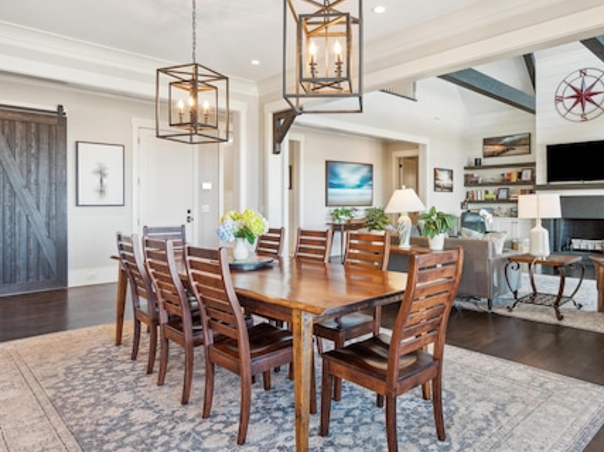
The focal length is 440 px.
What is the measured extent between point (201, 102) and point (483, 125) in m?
8.15

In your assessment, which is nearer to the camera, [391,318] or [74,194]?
[391,318]

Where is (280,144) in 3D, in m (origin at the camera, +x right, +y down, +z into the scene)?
(-0.26, -1.08, 5.83)

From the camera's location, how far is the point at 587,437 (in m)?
2.02

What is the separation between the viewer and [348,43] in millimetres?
2155

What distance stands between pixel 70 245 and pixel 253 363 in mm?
4878

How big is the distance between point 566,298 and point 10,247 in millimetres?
6350

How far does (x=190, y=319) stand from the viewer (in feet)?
8.23

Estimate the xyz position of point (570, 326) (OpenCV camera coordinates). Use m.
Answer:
(2.38, 0.89, 3.73)

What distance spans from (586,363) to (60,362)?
364cm

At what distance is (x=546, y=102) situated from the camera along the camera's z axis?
7.47m

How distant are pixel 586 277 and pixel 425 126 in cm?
431

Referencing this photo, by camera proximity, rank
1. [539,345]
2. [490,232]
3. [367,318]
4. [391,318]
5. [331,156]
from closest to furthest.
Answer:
[367,318] → [539,345] → [391,318] → [490,232] → [331,156]

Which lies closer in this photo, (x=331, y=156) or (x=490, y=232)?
(x=490, y=232)

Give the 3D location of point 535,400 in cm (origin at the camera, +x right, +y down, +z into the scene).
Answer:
(131, 98, 241)

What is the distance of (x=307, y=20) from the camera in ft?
7.12

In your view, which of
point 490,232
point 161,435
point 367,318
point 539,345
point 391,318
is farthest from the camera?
point 490,232

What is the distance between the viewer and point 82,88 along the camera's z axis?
19.1 feet

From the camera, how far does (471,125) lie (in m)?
9.89

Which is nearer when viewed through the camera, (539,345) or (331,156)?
(539,345)

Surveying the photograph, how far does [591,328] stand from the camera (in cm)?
367

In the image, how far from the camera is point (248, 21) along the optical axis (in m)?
4.00

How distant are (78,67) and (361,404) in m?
4.35
